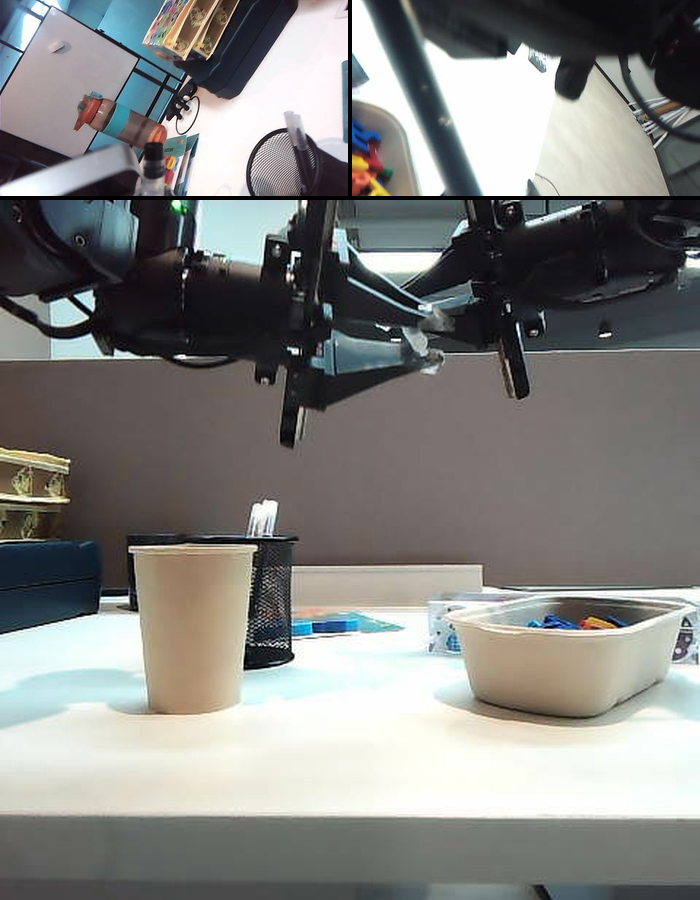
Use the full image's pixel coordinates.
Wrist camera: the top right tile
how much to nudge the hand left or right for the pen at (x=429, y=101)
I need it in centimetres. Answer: 1.0 centimetres left.
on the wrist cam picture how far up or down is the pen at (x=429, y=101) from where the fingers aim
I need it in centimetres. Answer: 4.2 centimetres up.
